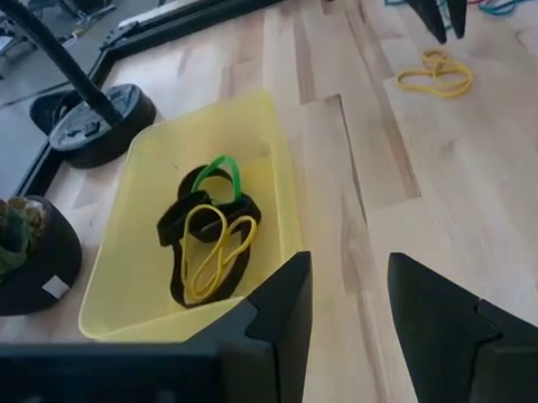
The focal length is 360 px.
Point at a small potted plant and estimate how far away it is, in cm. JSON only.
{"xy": [17, 240], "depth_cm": 25.7}
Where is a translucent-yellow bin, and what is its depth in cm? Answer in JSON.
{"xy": [131, 312], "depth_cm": 23.2}
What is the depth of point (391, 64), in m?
0.376
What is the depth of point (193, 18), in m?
0.573
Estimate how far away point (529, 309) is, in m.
0.201
